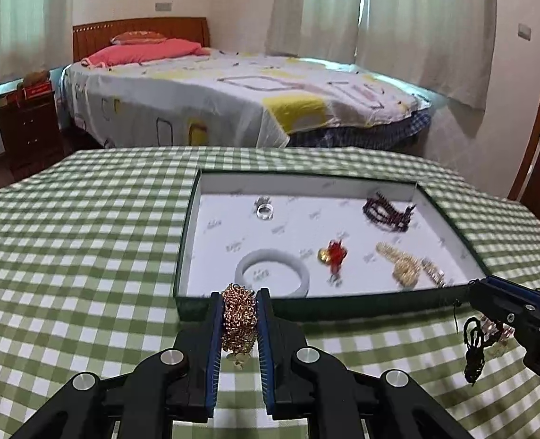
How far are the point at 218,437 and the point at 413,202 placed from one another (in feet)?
1.348

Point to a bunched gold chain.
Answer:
(237, 318)

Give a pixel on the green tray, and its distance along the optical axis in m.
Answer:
(336, 305), 0.221 m

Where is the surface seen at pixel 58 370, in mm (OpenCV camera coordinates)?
(-161, 118, 156)

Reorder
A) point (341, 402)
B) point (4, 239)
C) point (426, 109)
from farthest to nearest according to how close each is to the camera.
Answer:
point (426, 109) → point (4, 239) → point (341, 402)

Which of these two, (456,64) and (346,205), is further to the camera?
(456,64)

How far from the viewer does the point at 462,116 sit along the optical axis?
4.636 ft

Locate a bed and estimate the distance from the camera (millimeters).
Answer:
(236,101), 629 millimeters

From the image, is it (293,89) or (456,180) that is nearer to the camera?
(456,180)

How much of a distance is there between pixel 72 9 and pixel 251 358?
254.7 cm

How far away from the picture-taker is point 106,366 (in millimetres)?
173

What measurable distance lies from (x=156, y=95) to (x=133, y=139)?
27.2 cm

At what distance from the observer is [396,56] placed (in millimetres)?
1451

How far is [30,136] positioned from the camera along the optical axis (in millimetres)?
1415

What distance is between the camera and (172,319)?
0.220 metres

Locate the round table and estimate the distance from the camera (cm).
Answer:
(47, 243), 26.7 cm

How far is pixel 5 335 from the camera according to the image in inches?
6.38

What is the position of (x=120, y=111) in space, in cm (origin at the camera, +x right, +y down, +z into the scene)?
(-60.9, -45.9, 102.8)

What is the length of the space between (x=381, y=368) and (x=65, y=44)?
250.7cm

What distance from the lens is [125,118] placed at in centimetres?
101.6

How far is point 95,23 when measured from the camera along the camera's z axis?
5.289ft
